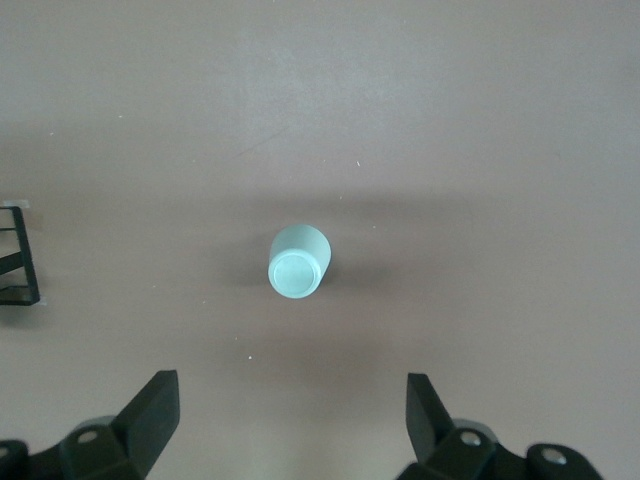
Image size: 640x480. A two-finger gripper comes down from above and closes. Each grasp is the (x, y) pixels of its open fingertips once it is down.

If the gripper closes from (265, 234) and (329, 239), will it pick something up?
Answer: No

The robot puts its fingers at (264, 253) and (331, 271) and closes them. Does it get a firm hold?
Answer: Yes

